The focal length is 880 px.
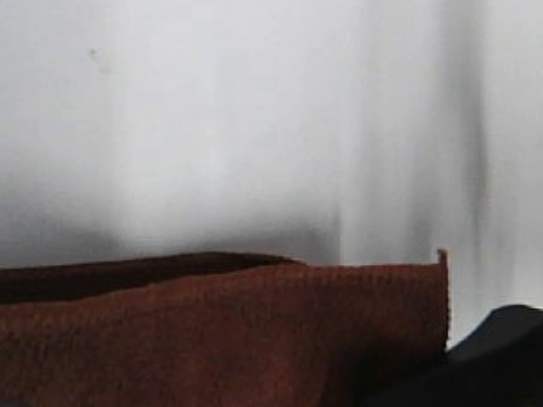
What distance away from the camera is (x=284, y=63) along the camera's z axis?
0.883ft

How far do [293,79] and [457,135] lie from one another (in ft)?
0.331

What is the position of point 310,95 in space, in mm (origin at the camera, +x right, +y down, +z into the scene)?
(12, -34, 279)

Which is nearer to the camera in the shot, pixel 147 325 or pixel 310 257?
pixel 147 325

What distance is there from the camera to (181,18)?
0.780 ft

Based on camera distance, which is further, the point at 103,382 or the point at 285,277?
the point at 285,277

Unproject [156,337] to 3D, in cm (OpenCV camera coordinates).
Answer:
(-2.6, 3.1, 20.3)

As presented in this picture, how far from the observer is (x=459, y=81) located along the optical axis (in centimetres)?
34.6

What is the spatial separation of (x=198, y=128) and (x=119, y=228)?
0.125ft

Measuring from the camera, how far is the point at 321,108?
0.284 meters

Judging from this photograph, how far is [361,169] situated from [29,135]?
12.9 cm

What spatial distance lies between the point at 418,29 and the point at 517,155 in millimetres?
91

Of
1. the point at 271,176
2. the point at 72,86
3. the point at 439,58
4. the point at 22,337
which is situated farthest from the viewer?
the point at 439,58

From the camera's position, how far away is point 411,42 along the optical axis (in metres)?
0.321

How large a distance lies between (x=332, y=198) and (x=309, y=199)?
12 millimetres

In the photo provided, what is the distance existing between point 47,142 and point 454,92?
0.186 meters

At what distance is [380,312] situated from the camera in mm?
245

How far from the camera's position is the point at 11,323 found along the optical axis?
17.5cm

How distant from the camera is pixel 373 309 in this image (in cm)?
24.4

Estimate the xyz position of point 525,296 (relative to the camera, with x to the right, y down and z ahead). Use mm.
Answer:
(115, 42, 397)

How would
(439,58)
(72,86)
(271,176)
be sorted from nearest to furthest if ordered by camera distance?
(72,86) < (271,176) < (439,58)

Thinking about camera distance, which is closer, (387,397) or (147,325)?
(147,325)

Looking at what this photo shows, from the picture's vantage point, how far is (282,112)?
0.269 metres
